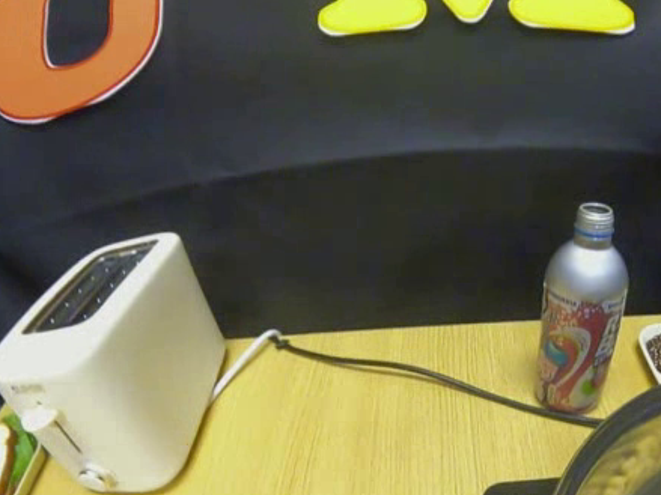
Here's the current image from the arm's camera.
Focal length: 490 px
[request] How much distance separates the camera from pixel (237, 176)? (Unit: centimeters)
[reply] ~55.0 centimeters
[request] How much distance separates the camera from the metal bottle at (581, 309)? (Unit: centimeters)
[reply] ~27.9 centimeters
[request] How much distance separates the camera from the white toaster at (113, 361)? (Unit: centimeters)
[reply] ~30.4 centimeters
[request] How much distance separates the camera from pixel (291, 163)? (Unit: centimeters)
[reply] ~54.0 centimeters
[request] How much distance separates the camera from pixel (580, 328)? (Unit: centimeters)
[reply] ~28.4 centimeters
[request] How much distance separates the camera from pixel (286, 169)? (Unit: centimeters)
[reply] ~54.2 centimeters
